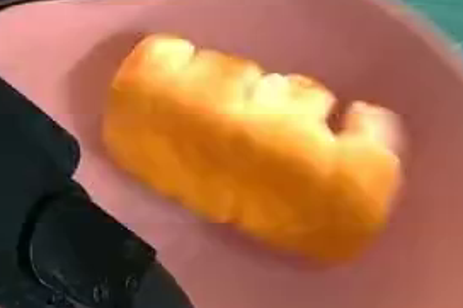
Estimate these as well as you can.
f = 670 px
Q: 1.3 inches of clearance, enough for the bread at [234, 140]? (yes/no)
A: no
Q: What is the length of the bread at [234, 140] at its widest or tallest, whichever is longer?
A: approx. 4.3 inches
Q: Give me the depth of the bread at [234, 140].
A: approx. 9.2 inches
